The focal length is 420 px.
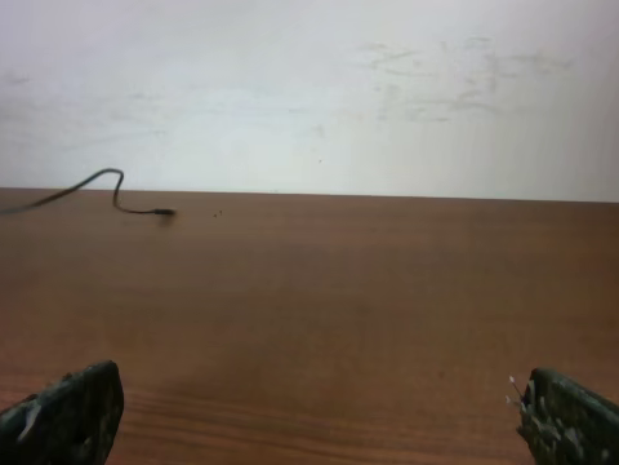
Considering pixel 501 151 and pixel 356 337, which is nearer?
pixel 356 337

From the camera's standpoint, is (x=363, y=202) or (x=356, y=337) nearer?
(x=356, y=337)

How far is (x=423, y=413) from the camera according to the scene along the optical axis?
289mm

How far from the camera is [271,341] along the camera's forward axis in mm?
363

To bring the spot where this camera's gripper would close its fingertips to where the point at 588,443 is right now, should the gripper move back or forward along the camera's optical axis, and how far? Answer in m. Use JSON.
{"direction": "back", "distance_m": 0.024}

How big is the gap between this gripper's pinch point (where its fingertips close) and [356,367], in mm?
248

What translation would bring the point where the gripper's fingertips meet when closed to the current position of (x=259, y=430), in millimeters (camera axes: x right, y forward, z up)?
(-37, 191, -100)

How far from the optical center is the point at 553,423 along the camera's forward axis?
0.080 metres

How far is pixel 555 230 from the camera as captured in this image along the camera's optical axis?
50.8cm

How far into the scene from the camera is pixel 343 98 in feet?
1.870

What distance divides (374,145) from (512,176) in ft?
0.656

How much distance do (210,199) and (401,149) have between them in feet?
0.960

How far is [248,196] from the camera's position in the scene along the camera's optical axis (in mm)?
644

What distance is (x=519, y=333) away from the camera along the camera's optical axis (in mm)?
353

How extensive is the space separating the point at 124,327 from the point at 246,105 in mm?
348

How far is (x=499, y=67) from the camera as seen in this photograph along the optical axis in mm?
518

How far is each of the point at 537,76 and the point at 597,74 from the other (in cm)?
7.1

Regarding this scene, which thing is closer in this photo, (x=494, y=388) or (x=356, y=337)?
(x=494, y=388)

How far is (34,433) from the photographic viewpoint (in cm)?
6.9

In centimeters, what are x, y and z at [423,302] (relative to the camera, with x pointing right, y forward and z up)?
(11.0, 39.6, -6.7)

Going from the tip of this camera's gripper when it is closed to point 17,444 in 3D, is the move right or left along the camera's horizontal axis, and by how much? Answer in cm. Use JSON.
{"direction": "left", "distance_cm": 4.8}

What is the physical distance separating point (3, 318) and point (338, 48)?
1.579ft

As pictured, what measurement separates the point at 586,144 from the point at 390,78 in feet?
0.909

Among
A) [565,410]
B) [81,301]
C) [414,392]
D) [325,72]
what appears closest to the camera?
[565,410]

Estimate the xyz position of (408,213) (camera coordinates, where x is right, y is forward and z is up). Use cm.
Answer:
(13.6, 56.8, 2.5)

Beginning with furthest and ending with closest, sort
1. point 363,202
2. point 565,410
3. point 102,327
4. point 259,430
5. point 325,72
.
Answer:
point 363,202 > point 325,72 > point 102,327 > point 259,430 > point 565,410

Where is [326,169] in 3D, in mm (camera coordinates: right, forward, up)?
(27, 622, 93)
